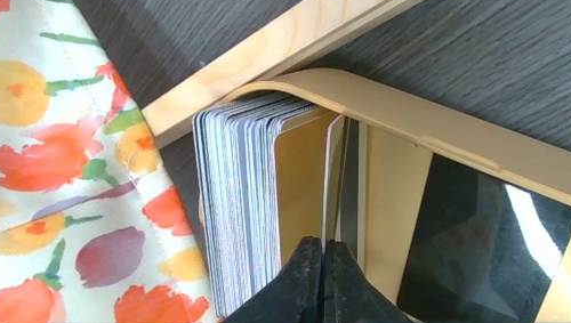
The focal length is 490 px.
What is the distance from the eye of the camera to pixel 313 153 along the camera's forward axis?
0.165m

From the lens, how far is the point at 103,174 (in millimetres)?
206

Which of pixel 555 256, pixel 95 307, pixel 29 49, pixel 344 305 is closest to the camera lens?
pixel 344 305

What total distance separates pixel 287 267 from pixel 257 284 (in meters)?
0.064

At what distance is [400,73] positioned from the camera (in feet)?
0.614

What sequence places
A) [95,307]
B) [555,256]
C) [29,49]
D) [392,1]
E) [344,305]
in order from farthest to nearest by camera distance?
1. [29,49]
2. [95,307]
3. [555,256]
4. [392,1]
5. [344,305]

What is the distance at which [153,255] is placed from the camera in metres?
0.205

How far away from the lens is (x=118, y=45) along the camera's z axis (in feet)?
0.923

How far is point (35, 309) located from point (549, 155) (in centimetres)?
18.3

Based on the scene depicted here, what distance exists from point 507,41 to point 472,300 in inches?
3.93

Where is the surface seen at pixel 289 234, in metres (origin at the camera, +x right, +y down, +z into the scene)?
(0.002, 0.024, 0.163)

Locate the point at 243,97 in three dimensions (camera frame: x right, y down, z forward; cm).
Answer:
(-1.4, -2.2, 17.8)

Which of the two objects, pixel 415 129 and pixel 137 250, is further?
pixel 137 250

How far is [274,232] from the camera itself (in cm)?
16.0

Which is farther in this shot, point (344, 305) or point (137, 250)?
point (137, 250)

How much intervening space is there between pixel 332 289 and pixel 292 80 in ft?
0.290

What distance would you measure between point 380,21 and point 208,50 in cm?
11.3

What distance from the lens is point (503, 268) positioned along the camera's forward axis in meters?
0.177

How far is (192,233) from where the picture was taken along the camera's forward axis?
0.690ft

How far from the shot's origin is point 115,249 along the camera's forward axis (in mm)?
199

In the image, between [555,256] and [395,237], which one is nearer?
[555,256]

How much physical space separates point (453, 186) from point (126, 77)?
19.3 centimetres

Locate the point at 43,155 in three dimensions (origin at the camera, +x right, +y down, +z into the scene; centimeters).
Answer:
(-9.3, -0.2, 20.0)
